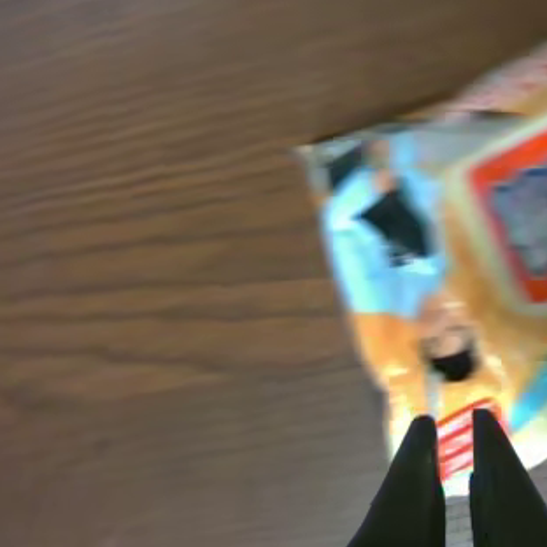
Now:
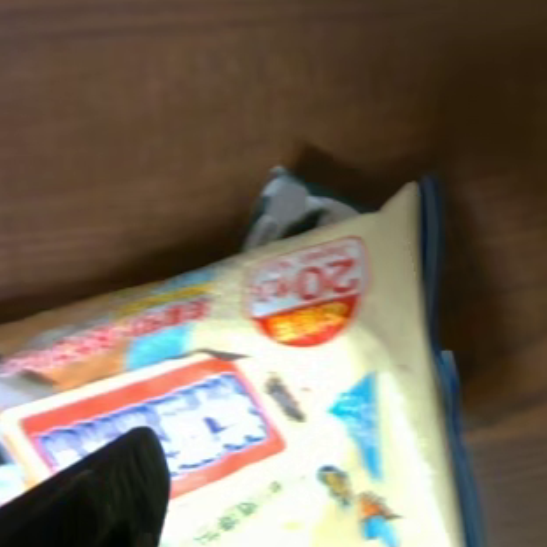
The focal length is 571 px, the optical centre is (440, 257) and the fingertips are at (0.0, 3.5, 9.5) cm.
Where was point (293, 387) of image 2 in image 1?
out of view
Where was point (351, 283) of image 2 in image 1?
out of view
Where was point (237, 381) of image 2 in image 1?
out of view
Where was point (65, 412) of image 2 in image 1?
[537, 145]
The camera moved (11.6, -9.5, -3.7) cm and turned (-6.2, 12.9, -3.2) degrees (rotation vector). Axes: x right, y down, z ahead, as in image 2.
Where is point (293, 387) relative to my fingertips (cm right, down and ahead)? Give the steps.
Same point in image 1: out of view, so can't triangulate
Depth by eye: about 17.7 cm
Right of the camera = (x - centre x) * depth / focal length = (293 - 440) * 17.7 / 571 = -4.6 cm
Down from the camera = (y - centre y) * depth / focal length = (387 - 257) * 17.7 / 571 = 4.0 cm
From the fingertips = (right, down, depth) - fingertips = (-4.6, 4.0, 17.7) - (0.0, 3.5, 9.5) = (-4.6, 0.5, 8.2) cm
Between the fingers? no
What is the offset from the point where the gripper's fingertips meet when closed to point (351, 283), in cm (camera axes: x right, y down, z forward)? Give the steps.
Same point in image 1: out of view, so can't triangulate
Depth by eye: about 17.2 cm
Right of the camera = (x - centre x) * depth / focal length = (351 - 440) * 17.2 / 571 = -2.7 cm
Down from the camera = (y - centre y) * depth / focal length = (283 - 257) * 17.2 / 571 = 0.8 cm
From the fingertips = (right, down, depth) - fingertips = (-2.7, 0.8, 17.2) - (0.0, 3.5, 9.5) = (-2.7, -2.7, 7.7) cm
Between the fingers? no
